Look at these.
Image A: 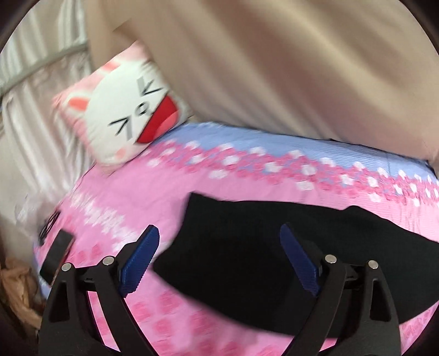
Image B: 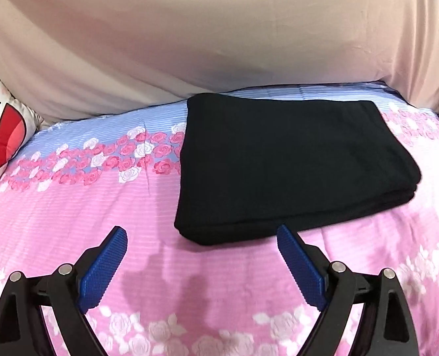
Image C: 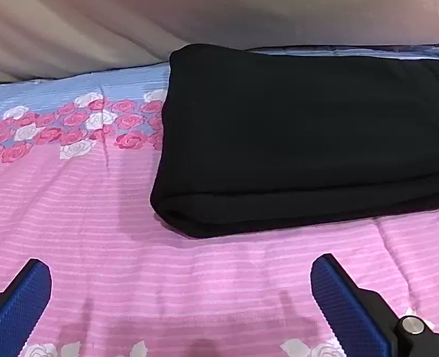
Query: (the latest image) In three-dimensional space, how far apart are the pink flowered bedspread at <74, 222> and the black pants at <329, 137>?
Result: 0.182 meters
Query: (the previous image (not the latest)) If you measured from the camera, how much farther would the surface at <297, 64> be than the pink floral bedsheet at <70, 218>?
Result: 0.076 meters
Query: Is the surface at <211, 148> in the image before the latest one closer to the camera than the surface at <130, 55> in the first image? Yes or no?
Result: yes
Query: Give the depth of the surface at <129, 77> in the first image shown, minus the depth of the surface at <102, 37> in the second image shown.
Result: 0.147 meters
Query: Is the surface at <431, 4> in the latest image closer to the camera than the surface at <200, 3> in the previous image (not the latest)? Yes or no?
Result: no
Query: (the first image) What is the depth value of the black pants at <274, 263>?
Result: 0.216 meters
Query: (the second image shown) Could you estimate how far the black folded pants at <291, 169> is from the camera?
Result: 0.192 meters
